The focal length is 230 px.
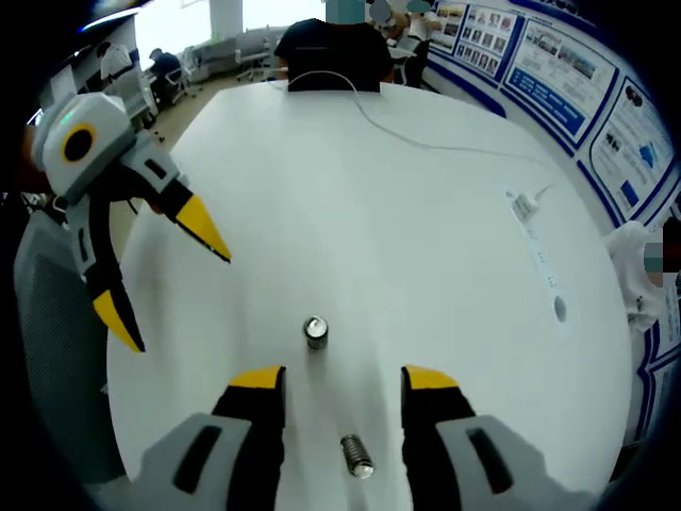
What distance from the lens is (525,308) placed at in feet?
0.68

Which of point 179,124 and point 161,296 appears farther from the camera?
point 179,124

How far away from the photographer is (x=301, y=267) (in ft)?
0.67

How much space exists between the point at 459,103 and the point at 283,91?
0.54m

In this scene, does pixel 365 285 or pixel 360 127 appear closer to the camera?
pixel 365 285

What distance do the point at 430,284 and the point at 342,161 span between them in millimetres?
196

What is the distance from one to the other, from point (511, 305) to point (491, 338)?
0.06 metres

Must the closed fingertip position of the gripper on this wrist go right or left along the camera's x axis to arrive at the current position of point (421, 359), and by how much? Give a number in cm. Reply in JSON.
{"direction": "right", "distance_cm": 6.3}

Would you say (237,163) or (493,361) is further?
(237,163)

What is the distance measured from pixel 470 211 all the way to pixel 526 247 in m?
0.11

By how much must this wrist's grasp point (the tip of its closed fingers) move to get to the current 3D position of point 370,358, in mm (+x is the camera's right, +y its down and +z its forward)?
(18, 17, 46)

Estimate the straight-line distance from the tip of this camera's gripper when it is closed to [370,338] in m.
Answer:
0.06

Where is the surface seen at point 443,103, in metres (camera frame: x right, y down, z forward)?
(0.284, -0.457, 0.480)

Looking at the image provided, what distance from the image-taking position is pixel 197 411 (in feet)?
0.42

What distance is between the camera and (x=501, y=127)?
0.50 meters

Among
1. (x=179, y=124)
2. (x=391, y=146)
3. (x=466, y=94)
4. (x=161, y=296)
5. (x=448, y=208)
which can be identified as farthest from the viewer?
(x=466, y=94)

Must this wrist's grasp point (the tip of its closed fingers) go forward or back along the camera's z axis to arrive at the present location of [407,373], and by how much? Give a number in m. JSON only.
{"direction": "back", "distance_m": 0.032}

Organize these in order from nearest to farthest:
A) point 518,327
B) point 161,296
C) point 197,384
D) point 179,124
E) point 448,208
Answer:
point 197,384, point 161,296, point 518,327, point 448,208, point 179,124

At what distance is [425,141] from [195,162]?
387 mm

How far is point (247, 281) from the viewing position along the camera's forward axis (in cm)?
19.1

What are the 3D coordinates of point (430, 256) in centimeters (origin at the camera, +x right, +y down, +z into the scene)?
(9.1, -0.7, 22.5)

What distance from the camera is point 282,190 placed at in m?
0.25

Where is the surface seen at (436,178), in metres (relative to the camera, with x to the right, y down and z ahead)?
(0.134, -0.122, 0.290)

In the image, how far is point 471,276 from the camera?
0.22 m

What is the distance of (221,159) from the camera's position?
26.9 cm

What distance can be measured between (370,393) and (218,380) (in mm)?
127

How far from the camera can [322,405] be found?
15.0 centimetres
